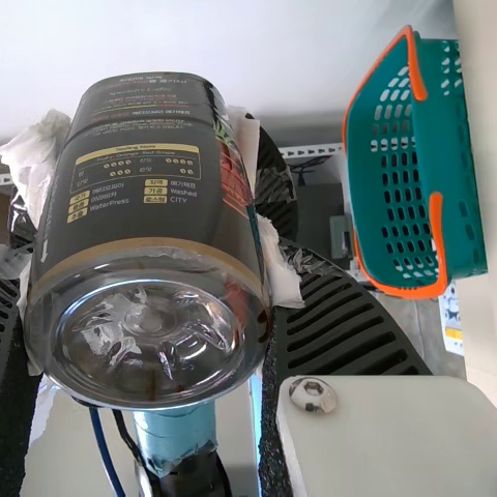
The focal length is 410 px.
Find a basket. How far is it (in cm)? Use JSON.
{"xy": [389, 116], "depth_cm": 77.0}
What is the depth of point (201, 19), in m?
0.697
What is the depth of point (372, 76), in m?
0.708
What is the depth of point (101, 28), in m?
0.708
